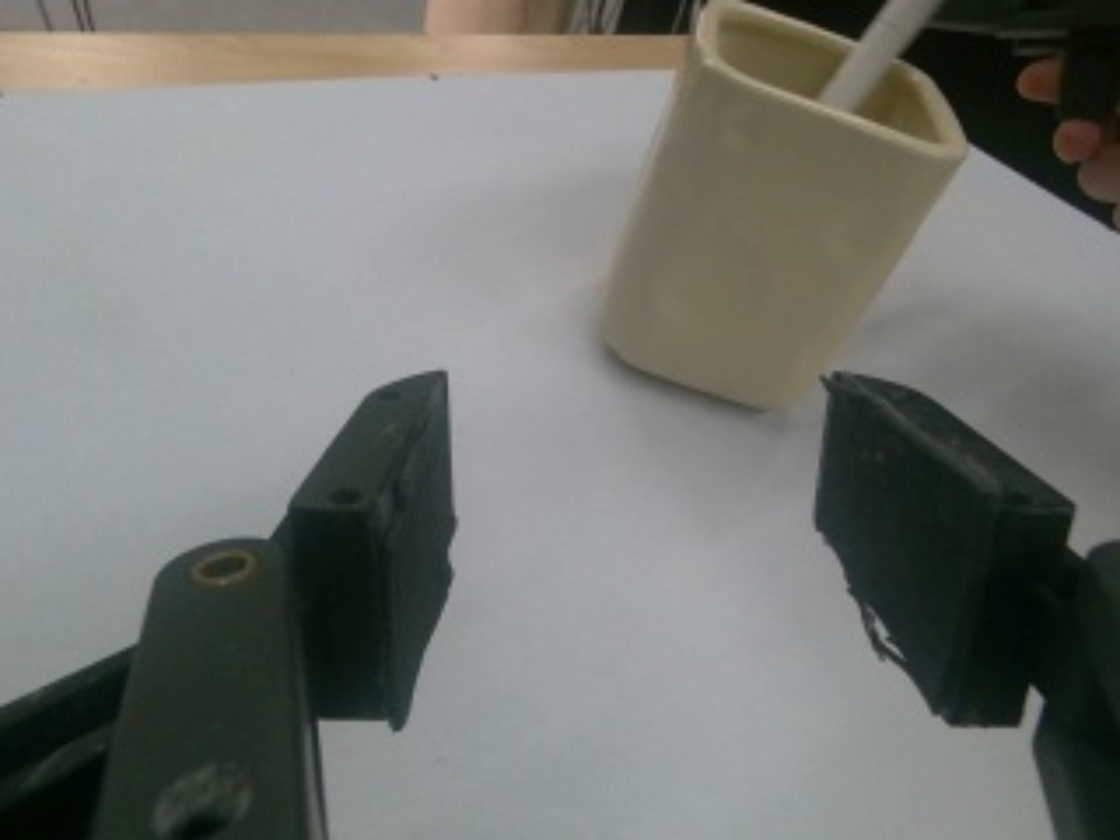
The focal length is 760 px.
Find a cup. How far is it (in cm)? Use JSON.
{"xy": [792, 187], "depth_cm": 21.4}
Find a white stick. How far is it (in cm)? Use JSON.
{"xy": [855, 75], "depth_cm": 25.3}
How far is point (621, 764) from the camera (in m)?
0.176
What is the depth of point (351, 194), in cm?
31.3
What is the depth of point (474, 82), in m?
0.427
